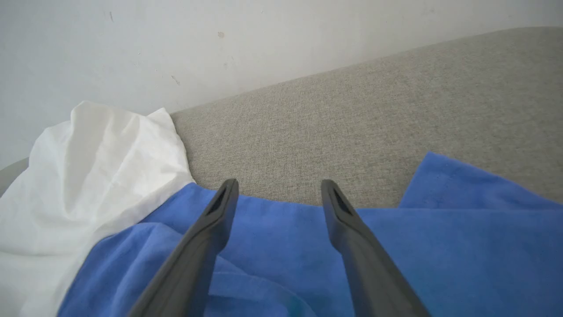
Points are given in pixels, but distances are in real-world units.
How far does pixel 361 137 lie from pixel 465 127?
0.233 ft

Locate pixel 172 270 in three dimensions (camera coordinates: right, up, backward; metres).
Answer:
(-0.031, -0.033, -0.062)

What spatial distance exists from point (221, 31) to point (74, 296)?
35.7cm

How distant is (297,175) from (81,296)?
5.97 inches

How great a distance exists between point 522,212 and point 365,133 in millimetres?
99

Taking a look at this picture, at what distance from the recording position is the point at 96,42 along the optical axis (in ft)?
1.179

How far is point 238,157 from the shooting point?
194 millimetres

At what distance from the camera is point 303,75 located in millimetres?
394

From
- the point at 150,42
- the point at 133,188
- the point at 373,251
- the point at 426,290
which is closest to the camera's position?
the point at 373,251

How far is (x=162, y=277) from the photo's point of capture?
0.060 metres

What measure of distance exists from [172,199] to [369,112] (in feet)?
0.576

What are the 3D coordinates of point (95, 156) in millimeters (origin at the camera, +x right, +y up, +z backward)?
(-197, 1, -230)

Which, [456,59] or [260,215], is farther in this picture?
[456,59]

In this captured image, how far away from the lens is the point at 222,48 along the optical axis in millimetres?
362

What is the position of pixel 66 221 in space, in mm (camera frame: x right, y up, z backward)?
(-200, -61, -198)

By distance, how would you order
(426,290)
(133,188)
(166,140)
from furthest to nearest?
(166,140) > (133,188) > (426,290)

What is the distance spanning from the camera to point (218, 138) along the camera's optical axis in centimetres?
22.4

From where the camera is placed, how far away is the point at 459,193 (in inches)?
4.57

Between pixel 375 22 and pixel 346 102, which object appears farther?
pixel 375 22

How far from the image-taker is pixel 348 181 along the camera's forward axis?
0.480ft

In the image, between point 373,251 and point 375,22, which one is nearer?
point 373,251

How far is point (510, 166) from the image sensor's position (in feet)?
0.407

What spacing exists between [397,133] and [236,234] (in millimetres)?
136
